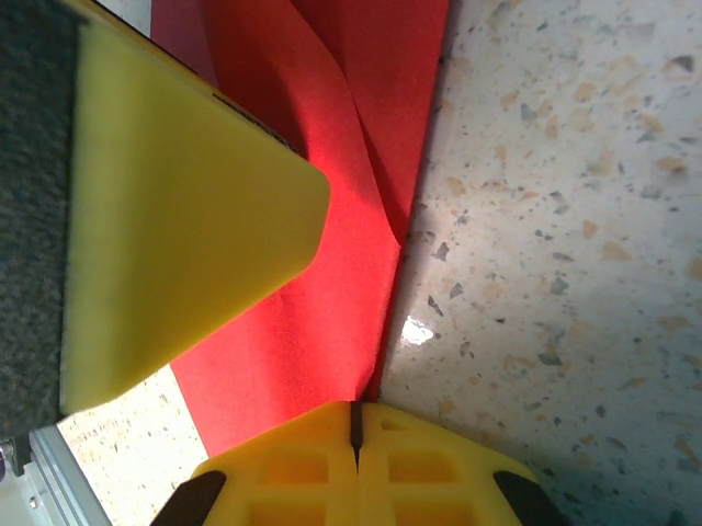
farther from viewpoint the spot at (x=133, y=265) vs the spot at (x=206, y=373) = spot at (x=206, y=373)
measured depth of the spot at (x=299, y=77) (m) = 0.09
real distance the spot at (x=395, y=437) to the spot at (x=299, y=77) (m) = 0.07
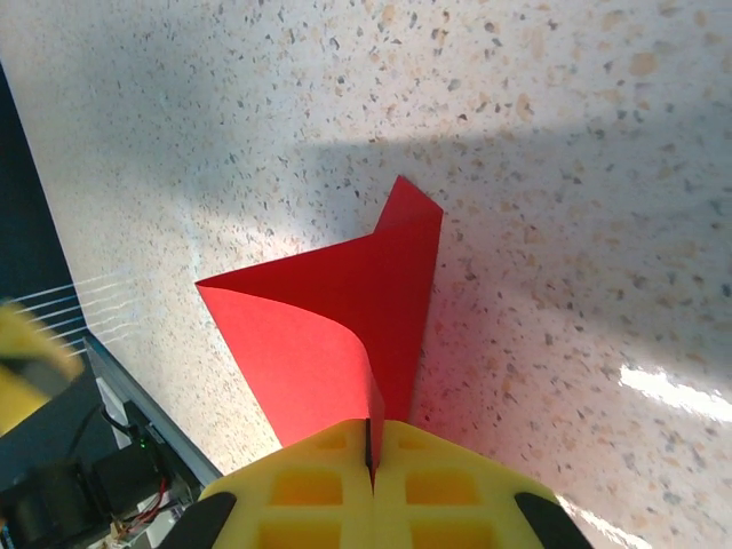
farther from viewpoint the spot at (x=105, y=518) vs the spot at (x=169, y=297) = spot at (x=105, y=518)
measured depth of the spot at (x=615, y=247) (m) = 0.10
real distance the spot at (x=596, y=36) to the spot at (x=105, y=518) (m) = 0.55
